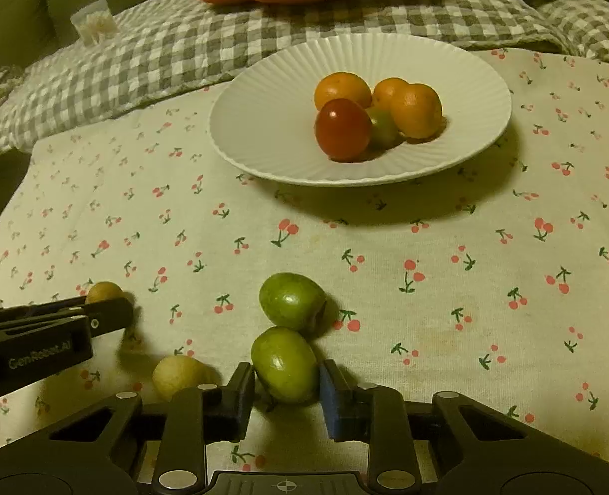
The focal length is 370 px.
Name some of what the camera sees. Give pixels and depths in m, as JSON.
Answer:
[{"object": "yellow-brown fruit", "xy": [104, 292], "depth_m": 0.201}, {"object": "green fruit", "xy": [285, 371], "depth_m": 0.130}, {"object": "white ribbed plate", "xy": [248, 101], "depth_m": 0.276}, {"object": "pale yellow fruit", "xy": [178, 375], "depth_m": 0.155}]

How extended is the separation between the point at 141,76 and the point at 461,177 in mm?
367

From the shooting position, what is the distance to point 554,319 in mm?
151

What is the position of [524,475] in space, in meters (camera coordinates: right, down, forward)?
(0.041, 0.040, 0.049)

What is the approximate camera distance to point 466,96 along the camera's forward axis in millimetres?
236

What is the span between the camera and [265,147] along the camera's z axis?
0.789 feet

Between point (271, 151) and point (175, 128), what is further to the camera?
point (175, 128)

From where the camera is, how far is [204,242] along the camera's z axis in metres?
0.231

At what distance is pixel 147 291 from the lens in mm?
220

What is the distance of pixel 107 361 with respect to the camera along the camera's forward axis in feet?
0.636

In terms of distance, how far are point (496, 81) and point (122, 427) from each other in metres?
0.283

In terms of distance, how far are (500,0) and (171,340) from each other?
0.490 metres

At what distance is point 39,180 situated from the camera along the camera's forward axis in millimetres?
377

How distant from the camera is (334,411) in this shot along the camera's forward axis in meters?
0.096

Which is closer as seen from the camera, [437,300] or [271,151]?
[437,300]

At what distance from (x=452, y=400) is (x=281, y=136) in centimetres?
21.8

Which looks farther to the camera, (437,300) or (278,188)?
(278,188)

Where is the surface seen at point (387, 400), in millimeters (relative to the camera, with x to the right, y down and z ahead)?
(22, 39, 88)
